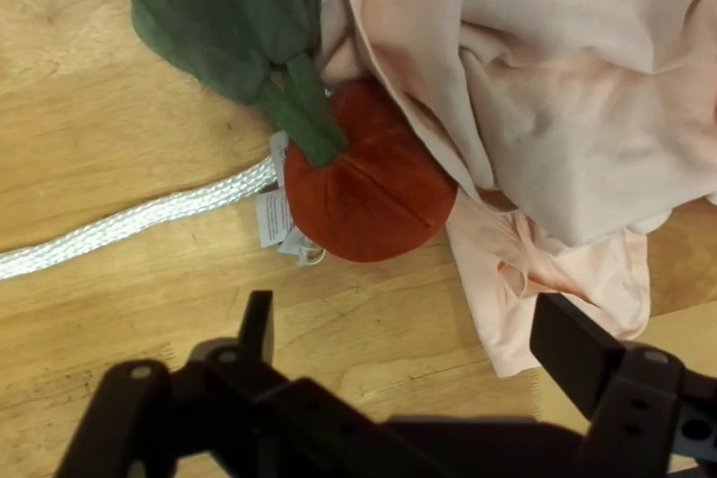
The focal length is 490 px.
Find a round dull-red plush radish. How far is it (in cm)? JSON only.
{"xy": [371, 201], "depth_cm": 19.8}
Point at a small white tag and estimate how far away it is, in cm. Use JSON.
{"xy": [271, 208], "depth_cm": 25.0}
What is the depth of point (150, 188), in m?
0.258
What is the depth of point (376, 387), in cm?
31.6
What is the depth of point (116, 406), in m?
0.096
